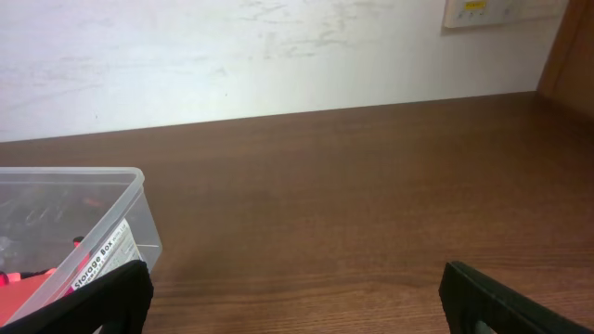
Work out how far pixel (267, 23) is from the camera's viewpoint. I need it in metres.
~0.530 m
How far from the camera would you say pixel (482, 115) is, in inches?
~21.9 in
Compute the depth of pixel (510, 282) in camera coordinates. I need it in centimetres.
~26.9 cm
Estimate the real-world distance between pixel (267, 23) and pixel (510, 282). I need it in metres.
~0.504 m
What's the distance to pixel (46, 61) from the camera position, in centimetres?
~53.8 cm
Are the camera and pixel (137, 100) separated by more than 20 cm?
Yes
